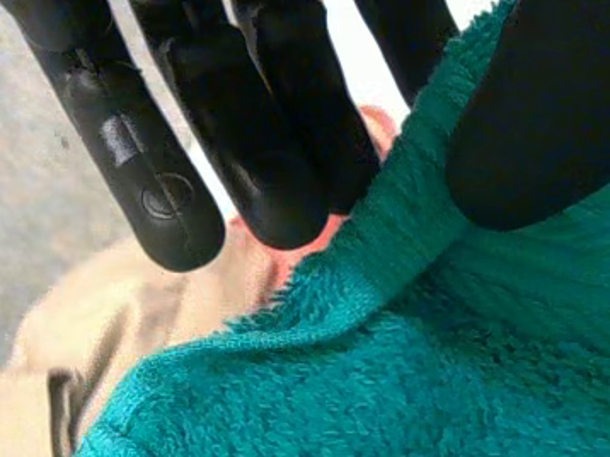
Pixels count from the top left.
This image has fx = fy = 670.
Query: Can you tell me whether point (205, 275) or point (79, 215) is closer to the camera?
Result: point (205, 275)
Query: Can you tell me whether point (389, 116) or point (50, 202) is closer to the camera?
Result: point (389, 116)
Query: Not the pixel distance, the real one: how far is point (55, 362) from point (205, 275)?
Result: roughly 73 mm
